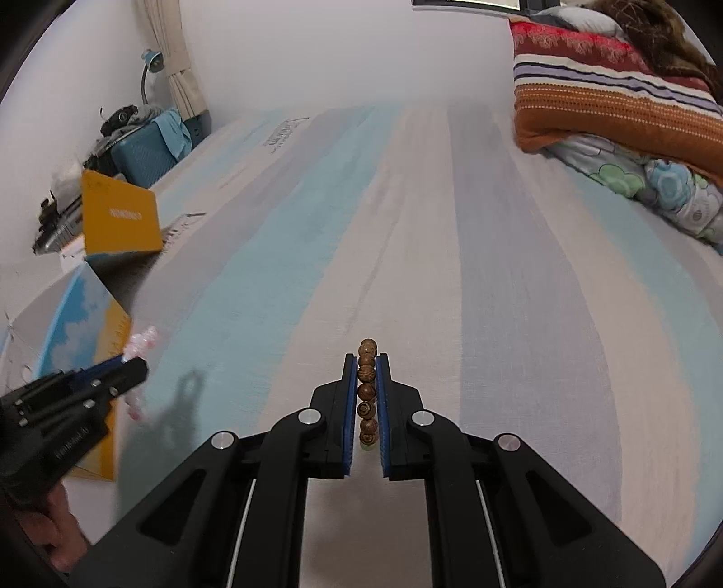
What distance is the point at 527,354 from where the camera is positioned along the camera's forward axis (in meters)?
0.201

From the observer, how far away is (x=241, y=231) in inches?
15.47

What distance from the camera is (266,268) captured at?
1.040 feet

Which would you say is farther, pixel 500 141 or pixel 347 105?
pixel 347 105

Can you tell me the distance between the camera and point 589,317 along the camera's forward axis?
213 millimetres

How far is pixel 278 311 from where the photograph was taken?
265 millimetres

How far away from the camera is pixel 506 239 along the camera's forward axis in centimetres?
31.1

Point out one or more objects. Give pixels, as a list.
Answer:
- wooden bead bracelet (367, 394)

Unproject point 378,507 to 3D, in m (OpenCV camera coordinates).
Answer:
(0.006, 0.135, 0.139)

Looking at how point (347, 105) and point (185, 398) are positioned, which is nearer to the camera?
point (185, 398)

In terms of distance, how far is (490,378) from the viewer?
19.2cm

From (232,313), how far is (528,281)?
31.3cm

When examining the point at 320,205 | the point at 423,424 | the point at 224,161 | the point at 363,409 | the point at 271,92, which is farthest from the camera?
the point at 271,92

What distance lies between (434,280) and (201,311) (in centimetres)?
25.8

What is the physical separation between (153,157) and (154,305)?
887mm

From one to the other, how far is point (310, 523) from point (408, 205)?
38.9cm

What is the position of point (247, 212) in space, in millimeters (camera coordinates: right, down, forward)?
(-211, -142, 438)

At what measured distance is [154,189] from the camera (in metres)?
0.660
